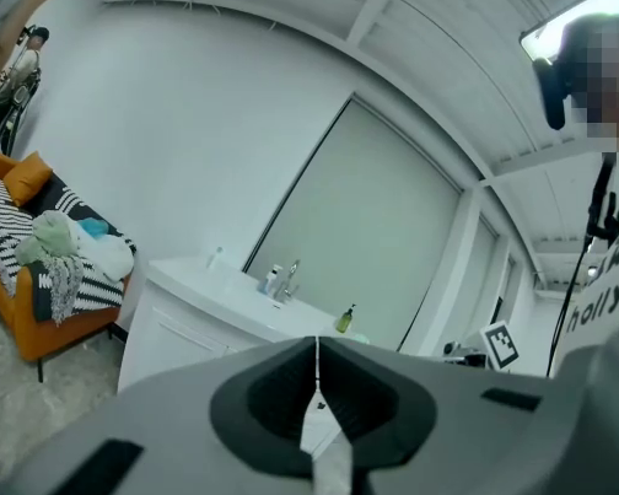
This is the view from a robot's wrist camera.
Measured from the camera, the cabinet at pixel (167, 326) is 51.3cm away.
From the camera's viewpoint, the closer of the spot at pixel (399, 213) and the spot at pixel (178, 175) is the spot at pixel (178, 175).
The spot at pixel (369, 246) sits 141.6cm from the camera.
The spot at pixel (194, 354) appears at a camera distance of 53.5cm.
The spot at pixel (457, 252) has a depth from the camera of 149.5cm.
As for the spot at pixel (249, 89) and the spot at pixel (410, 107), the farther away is the spot at pixel (410, 107).
